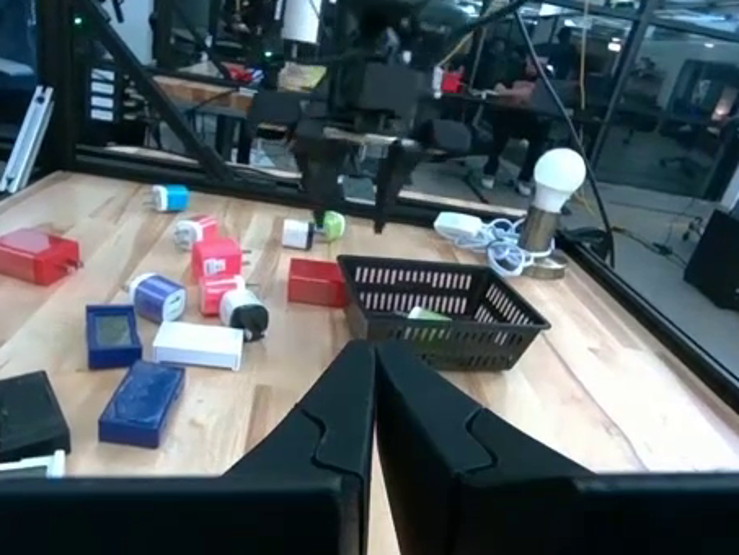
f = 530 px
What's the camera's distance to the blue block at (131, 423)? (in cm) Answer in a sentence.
From the viewpoint of this photo, the blue block at (131, 423) is 29.9 centimeters away.
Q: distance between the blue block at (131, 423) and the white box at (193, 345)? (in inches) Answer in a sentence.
Taking depth into account, the blue block at (131, 423) and the white box at (193, 345) are 3.5 inches apart.
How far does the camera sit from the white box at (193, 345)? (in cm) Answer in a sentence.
From the viewpoint of this photo, the white box at (193, 345) is 38.0 centimeters away.
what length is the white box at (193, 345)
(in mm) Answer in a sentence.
End to end, the white box at (193, 345) spans about 60 millimeters.
